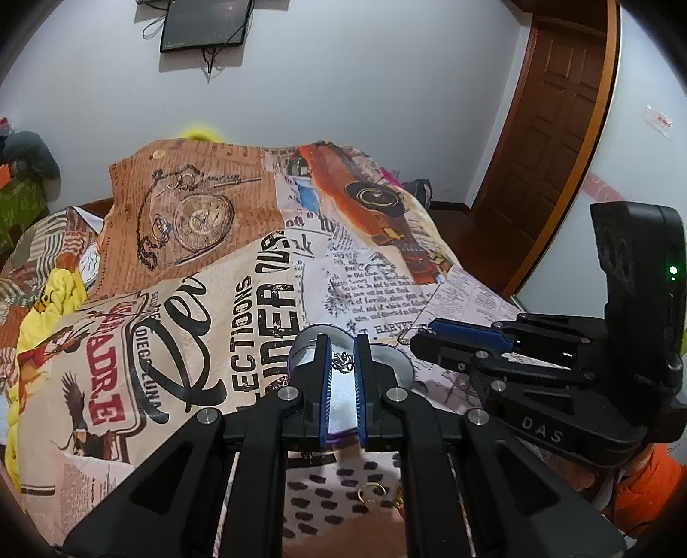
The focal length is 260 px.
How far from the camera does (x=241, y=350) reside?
0.22 meters

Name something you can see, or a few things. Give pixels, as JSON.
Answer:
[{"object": "tiny chain", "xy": [343, 363]}]

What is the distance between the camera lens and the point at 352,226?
559mm

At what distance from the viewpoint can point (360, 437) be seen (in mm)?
70

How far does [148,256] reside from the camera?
383mm

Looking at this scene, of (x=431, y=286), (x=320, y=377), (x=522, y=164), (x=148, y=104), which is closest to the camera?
(x=320, y=377)

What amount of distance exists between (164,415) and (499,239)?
7.239 feet

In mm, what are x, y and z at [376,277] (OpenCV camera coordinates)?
(39, 1, 327)

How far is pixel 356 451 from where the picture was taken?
0.16m

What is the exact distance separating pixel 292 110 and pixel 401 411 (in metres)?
1.43

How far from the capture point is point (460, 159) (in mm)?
1777

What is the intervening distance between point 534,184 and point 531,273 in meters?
0.86

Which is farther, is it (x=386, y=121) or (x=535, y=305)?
(x=386, y=121)

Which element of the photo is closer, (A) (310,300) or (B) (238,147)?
(A) (310,300)

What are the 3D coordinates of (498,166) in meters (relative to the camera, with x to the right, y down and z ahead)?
(1.218, -0.867, 1.699)

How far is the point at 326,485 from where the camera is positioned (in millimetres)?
135

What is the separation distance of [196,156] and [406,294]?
0.54 m

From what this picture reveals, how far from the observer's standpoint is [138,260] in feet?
1.25
